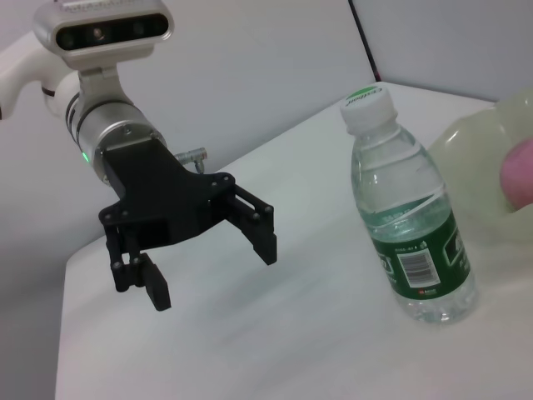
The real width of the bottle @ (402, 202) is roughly 57 mm.
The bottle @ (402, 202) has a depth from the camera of 326 mm.
